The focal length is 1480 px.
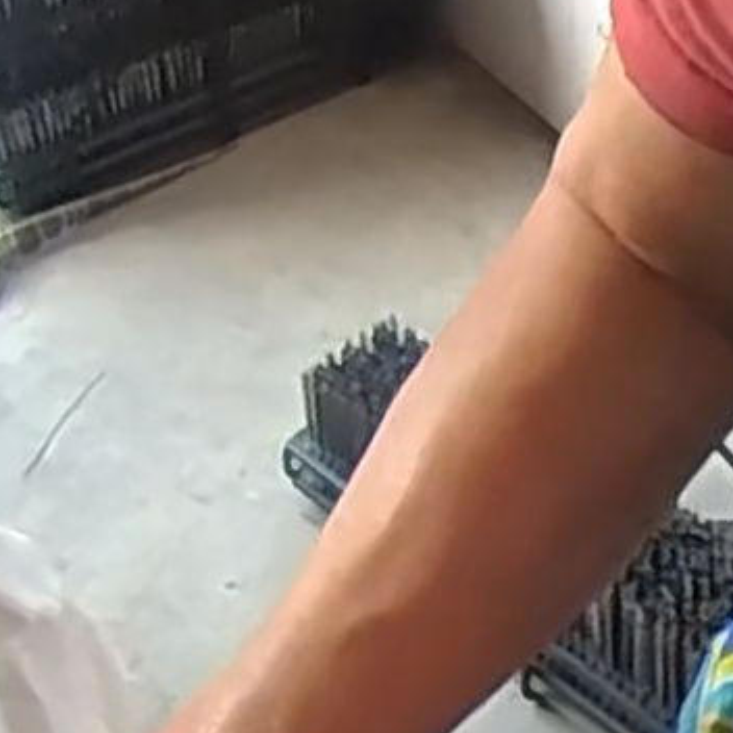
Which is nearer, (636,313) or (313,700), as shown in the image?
(313,700)

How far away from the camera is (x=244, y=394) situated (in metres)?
1.51

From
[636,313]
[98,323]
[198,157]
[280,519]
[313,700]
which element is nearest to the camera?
[313,700]

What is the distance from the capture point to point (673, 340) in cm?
37.4

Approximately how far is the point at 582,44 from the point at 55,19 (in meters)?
0.61

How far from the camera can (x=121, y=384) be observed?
5.088 ft

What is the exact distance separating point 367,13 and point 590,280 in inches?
62.55

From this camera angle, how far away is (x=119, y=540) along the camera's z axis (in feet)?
4.53

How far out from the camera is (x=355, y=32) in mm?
1910

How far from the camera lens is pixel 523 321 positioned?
0.37 meters

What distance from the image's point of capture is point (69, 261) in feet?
5.59

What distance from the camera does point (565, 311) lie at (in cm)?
37.2

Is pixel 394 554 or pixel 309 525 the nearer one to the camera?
pixel 394 554

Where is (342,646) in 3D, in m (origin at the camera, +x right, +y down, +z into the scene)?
(-0.005, 0.058, 0.316)

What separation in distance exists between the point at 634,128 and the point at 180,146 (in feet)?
5.03

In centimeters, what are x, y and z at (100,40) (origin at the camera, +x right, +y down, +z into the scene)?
(-31.4, -38.5, 173.4)

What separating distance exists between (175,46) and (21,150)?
0.23 meters

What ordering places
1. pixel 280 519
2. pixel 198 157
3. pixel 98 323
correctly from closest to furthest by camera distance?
pixel 280 519
pixel 98 323
pixel 198 157

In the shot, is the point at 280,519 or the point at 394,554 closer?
the point at 394,554

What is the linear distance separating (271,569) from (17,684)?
0.66 metres

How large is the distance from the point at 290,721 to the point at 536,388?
0.10 m

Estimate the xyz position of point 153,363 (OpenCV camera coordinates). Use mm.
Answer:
(-225, -5, 1579)

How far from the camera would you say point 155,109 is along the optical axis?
1.81 metres
